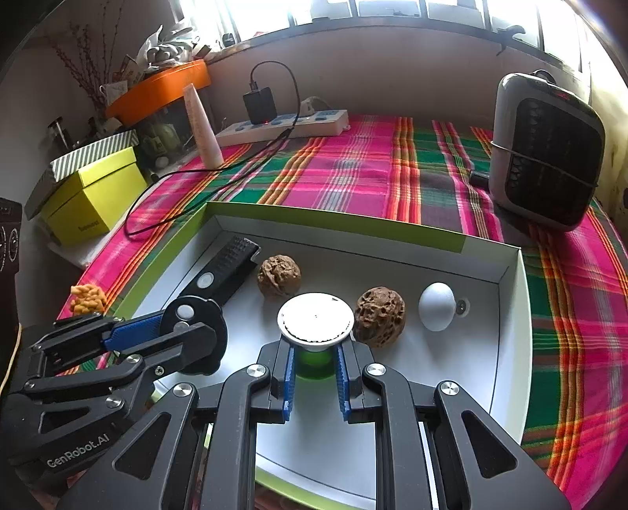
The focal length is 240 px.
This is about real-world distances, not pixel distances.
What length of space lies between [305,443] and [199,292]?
0.109m

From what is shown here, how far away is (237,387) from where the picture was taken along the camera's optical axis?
69mm

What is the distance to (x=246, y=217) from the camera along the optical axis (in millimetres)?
189

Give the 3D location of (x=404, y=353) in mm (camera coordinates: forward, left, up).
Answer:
(117, -50, -49)

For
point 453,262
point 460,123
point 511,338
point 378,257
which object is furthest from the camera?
point 460,123

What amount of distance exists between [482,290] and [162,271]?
0.759 ft

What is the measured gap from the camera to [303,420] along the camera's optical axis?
0.104 m

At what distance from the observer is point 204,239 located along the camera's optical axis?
0.659 ft

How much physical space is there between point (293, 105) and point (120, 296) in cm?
49.6

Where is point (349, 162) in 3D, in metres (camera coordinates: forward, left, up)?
(0.263, -0.044, 0.117)

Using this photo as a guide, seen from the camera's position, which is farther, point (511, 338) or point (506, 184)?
point (506, 184)

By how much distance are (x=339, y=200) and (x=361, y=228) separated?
7.6 cm

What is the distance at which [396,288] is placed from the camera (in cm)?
14.4

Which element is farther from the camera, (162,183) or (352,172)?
(162,183)

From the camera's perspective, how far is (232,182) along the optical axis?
27.9 centimetres

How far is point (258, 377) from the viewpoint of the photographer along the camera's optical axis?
7.4 centimetres

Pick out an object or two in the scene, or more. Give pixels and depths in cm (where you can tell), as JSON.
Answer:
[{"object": "grey fan heater", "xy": [548, 153]}, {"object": "yellow-green box", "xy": [94, 196]}, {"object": "darker pitted nut", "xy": [380, 316], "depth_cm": 10.7}, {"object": "round white lid", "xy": [316, 322], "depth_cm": 10.2}, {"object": "brown walnut", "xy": [280, 275], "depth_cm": 13.9}]

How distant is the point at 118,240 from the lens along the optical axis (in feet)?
0.903
